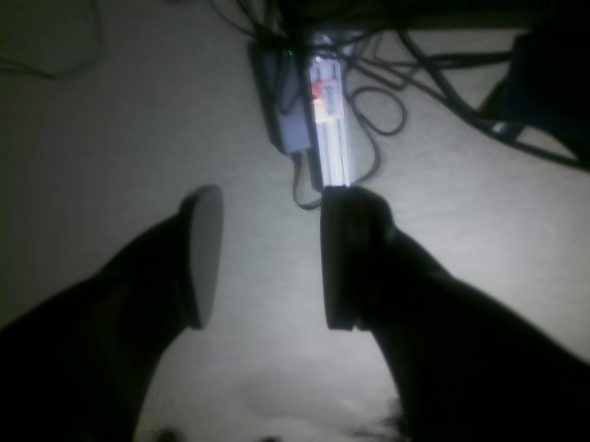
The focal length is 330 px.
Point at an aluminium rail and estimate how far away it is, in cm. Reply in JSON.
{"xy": [330, 123], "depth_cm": 66.0}
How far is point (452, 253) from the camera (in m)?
0.910
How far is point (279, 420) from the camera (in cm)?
117.5
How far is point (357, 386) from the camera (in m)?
1.139
